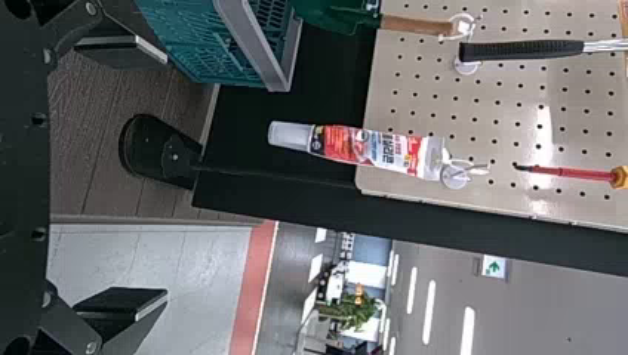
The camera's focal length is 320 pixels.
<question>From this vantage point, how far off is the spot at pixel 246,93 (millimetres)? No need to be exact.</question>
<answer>551 millimetres</answer>
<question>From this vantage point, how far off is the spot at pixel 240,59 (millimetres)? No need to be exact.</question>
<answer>442 millimetres</answer>
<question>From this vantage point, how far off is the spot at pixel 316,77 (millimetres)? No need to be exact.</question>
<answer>531 millimetres</answer>
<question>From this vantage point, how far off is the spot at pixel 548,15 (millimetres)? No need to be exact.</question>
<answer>467 millimetres</answer>
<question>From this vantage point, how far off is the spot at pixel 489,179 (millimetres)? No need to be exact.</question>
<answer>443 millimetres</answer>
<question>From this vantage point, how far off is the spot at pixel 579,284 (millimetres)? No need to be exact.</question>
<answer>2498 millimetres</answer>
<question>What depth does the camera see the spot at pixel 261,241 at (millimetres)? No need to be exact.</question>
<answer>2343 millimetres</answer>
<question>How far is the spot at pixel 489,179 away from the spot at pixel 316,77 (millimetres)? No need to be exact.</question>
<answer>306 millimetres</answer>
